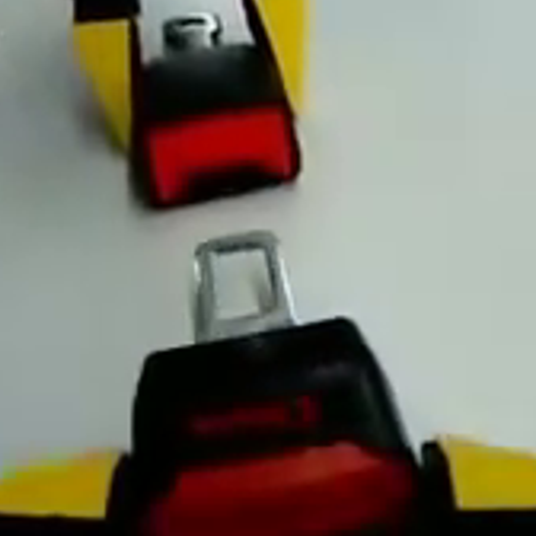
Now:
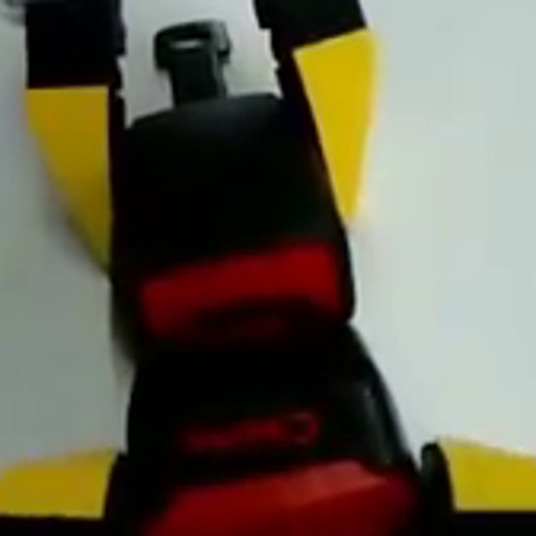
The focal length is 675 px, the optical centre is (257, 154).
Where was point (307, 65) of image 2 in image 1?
[263, 4]
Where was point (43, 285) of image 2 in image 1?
[80, 172]
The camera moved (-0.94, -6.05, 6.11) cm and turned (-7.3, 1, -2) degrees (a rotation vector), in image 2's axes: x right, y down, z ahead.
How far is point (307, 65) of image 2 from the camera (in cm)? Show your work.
Match in image 1: (263, 4)
Lens distortion: small
Corrected for the turn = (263, 4) rotated by (7.3, -1, 2) degrees = (258, -89)
Disparity in y = -89 - 65 = -154 px
Pixels from centre = -89 - 154 = -243 px
Depth = (focal length * move down - pixels from centre * move ahead) / disparity = (675 * (-6.05) - (-243) * 6.11) / (-154) = (-4083.75 - (-1484.73)) / (-154) = -2599.02 / (-154) = 16.9 cm
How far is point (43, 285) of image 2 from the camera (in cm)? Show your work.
Match in image 1: (80, 172)
Lens distortion: too large to triangulate
Depth ≈ 17.2 cm
